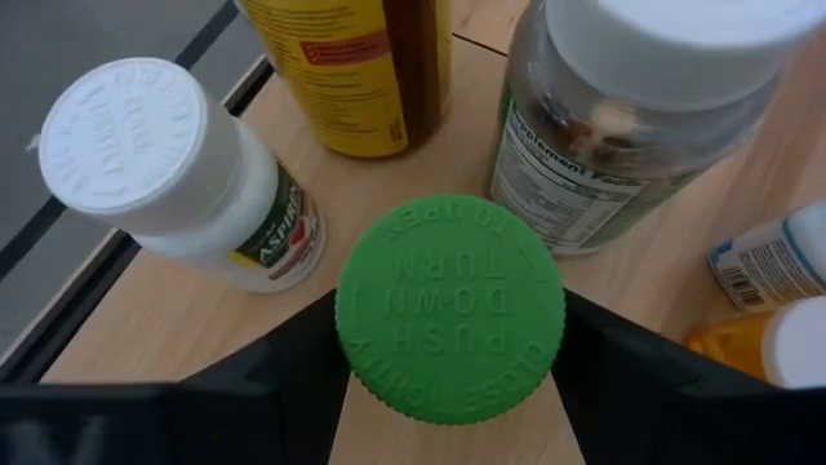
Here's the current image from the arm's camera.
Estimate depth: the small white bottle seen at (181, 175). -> About 9.7 cm.
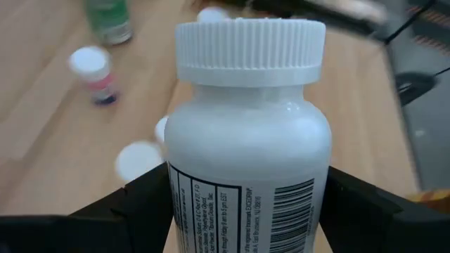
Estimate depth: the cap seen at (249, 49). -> About 6.1 cm.
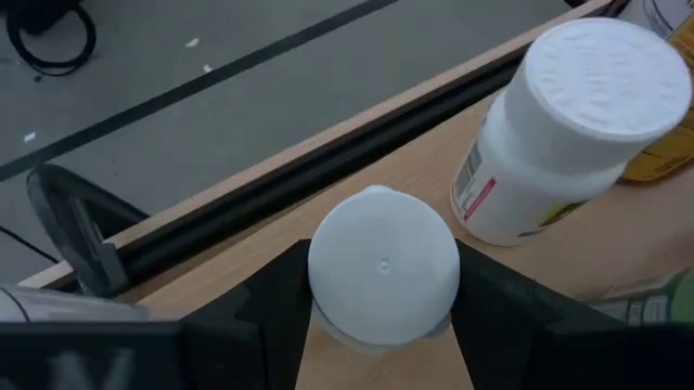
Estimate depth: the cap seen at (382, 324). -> About 8.4 cm.
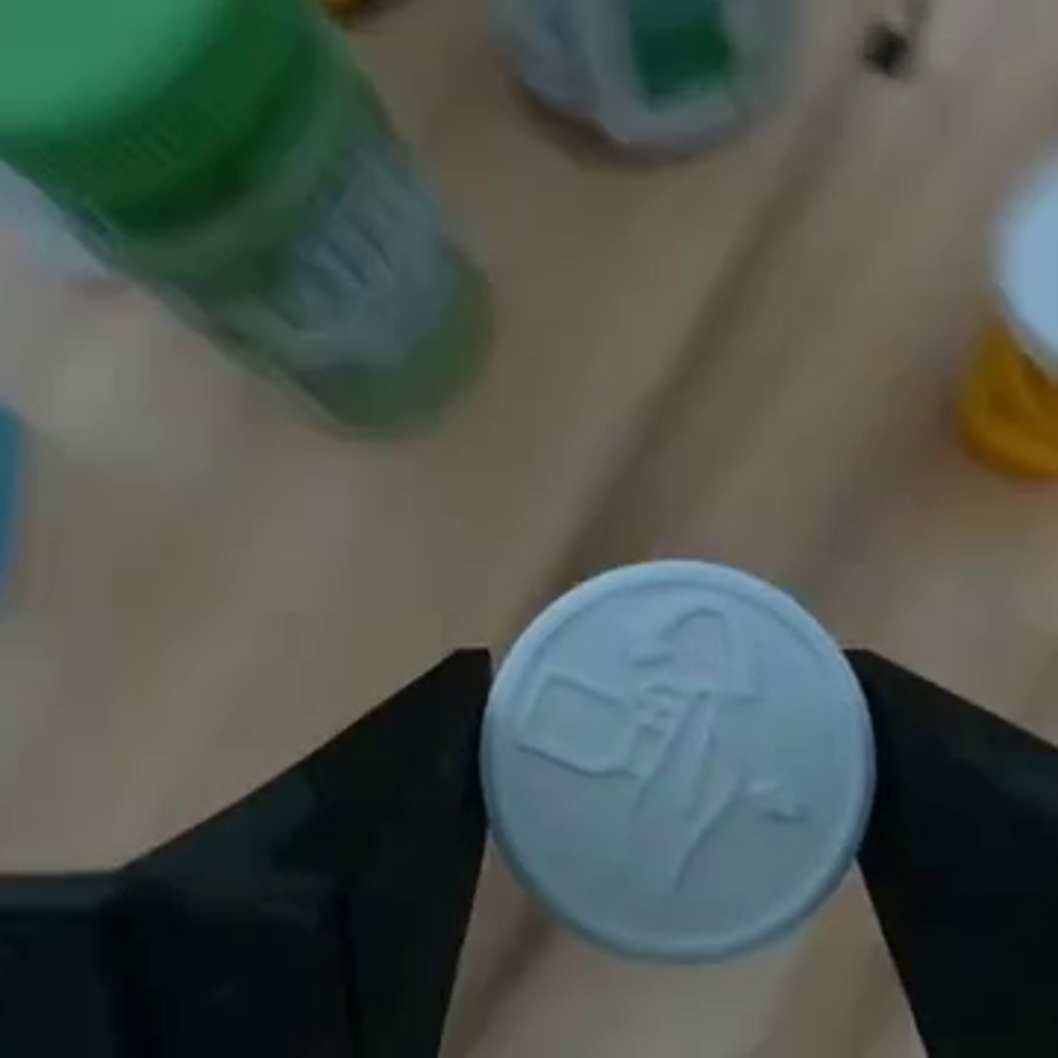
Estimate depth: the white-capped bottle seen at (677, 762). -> About 8.9 cm.
